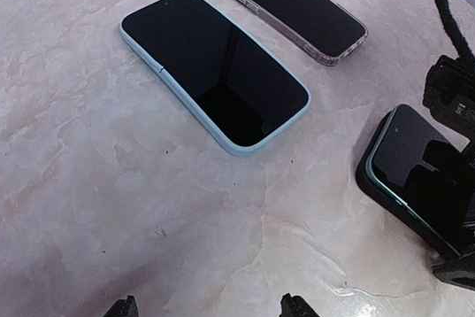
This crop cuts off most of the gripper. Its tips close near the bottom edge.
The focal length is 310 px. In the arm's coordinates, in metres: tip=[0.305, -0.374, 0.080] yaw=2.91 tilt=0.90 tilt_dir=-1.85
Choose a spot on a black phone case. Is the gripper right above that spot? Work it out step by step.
Black phone case: pixel (366, 186)
Where the gripper would land: (201, 307)
Offset right in the picture ≈ 0.110 m
Offset up in the picture ≈ 0.067 m
Picture right, in the arm's axes = (cos(yaw), sin(yaw)) = (cos(2.91), sin(2.91)) = (-0.973, 0.230)
Picture up, in the arm's axes = (-sin(yaw), cos(yaw)) = (-0.230, -0.973)
Move = offset right · picture right + offset up · picture up = 0.110 · (-0.973, 0.230) + 0.067 · (-0.230, -0.973) = (-0.122, -0.040) m
Goal = tip + move = (0.305, -0.374) + (-0.122, -0.040) = (0.183, -0.414) m
Distance to move = √((-0.122)² + (-0.040)²) = 0.128 m
Lined up (within 0.02 m)? 0.128 ≥ 0.02, so no
